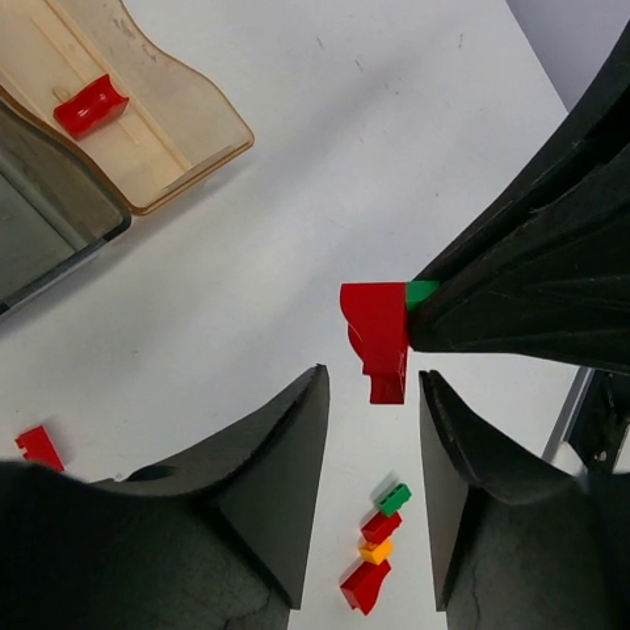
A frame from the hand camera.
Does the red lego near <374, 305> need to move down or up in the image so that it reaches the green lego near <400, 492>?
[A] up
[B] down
B

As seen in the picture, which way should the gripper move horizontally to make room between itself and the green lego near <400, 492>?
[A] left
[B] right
A

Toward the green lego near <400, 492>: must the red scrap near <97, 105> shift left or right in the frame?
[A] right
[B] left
A

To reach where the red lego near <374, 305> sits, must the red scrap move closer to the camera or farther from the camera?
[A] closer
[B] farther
A

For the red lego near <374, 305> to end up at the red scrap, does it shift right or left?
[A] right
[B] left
B

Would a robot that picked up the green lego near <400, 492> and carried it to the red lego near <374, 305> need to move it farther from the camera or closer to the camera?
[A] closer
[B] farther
A

